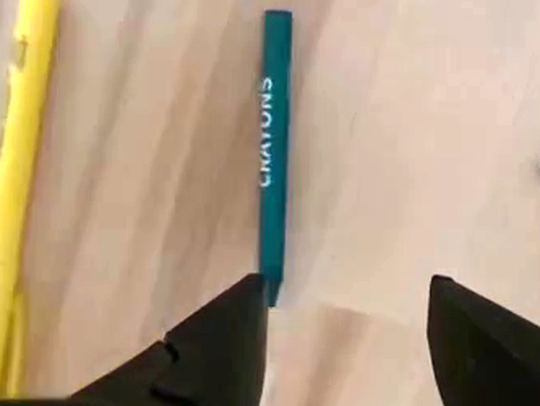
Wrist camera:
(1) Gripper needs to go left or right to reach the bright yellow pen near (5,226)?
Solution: Hmm, left.
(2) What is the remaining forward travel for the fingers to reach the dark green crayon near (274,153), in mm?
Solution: 55 mm along the approach axis.
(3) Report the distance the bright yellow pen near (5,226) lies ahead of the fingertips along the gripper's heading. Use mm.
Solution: Looks like 38 mm.
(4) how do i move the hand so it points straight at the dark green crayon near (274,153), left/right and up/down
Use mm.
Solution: Move 20 mm to the left and 19 mm up to align with the dark green crayon near (274,153).
